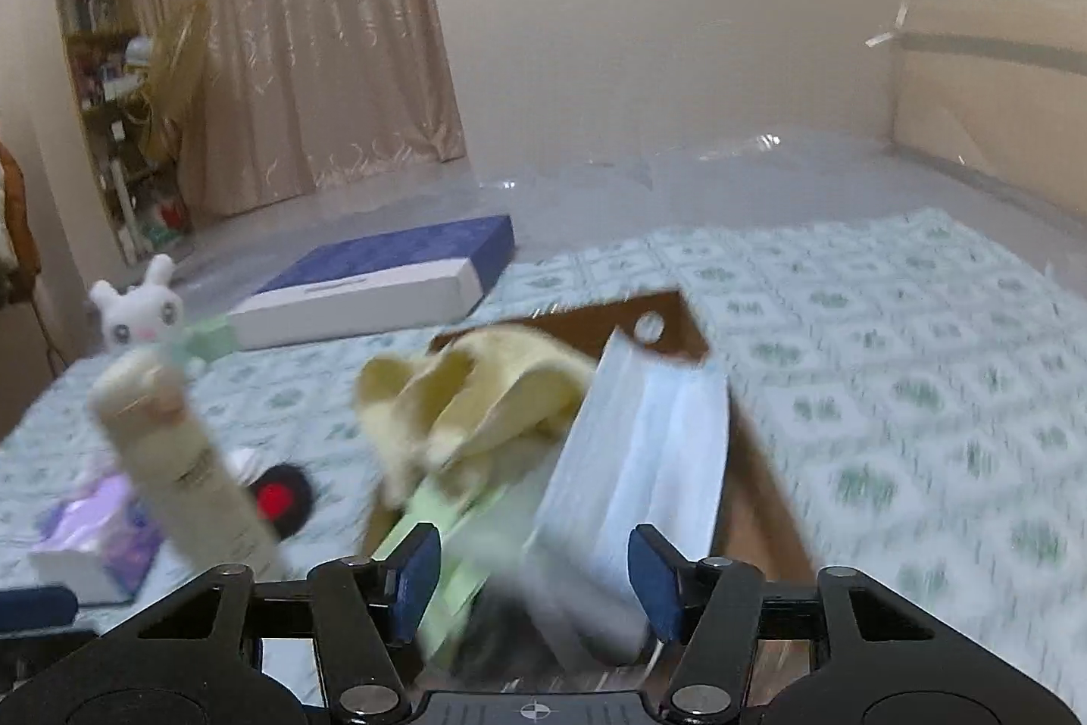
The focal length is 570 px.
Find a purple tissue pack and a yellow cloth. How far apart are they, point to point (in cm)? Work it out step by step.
Purple tissue pack: pixel (100, 541), depth ≈ 32.1 cm
Yellow cloth: pixel (445, 414), depth ≈ 33.4 cm
Difference in the image plane ≈ 28.5 cm
Depth difference = 33.4 - 32.1 = 1.3 cm
Straight-line distance = sqrt(difference in the image plane^2 + depth difference^2) = sqrt(28.5^2 + 1.3^2) = 28.5 cm
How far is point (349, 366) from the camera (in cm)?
60.1
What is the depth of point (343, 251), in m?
0.824
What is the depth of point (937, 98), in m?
1.000
